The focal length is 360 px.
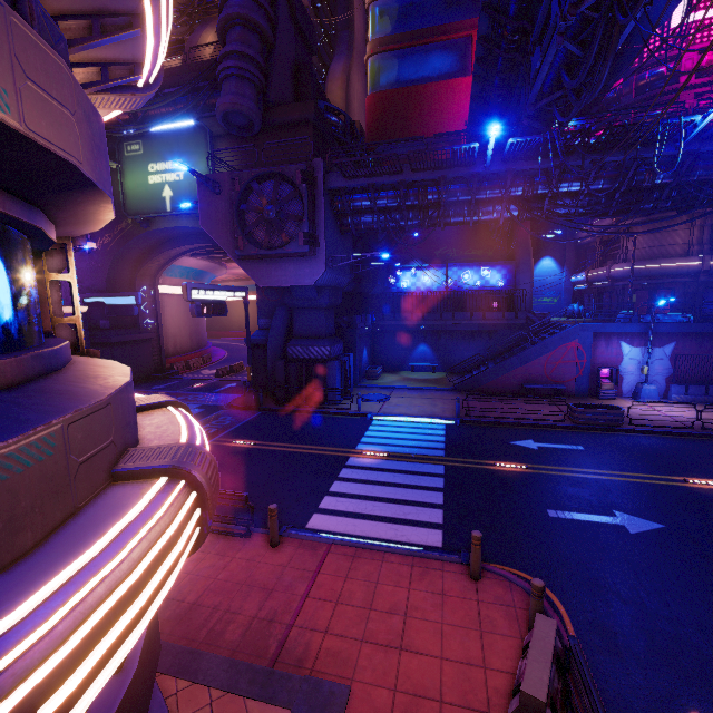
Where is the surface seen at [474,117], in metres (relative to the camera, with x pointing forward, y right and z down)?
(24.12, 7.95, -16.17)

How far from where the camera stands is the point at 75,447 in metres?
2.38

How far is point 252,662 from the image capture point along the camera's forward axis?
6129 mm

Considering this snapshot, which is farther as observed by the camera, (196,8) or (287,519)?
(196,8)

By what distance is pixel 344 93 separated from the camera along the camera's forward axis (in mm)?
42625

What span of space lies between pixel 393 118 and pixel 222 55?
2017 centimetres

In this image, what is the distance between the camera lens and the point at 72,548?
6.63ft

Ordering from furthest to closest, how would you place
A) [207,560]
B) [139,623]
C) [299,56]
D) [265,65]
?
[299,56] > [265,65] > [207,560] > [139,623]

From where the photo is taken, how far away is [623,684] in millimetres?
5848

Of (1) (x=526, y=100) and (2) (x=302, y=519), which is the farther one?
(1) (x=526, y=100)

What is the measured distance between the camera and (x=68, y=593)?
1731 millimetres

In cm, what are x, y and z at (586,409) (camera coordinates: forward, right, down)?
(1742, 1124, 259)

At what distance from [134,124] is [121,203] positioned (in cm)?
562

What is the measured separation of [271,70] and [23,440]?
2746 centimetres

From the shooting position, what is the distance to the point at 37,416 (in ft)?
7.24

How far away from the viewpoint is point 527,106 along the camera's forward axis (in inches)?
577

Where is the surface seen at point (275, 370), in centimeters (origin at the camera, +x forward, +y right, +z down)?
(2239, -507, 87)

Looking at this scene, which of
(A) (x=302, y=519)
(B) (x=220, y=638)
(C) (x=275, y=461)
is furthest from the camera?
(C) (x=275, y=461)

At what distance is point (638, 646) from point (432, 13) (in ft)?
155

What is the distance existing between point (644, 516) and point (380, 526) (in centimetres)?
772

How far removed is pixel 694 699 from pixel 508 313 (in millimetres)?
26317

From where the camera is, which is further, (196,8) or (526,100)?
(196,8)

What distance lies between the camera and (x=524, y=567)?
8.47m
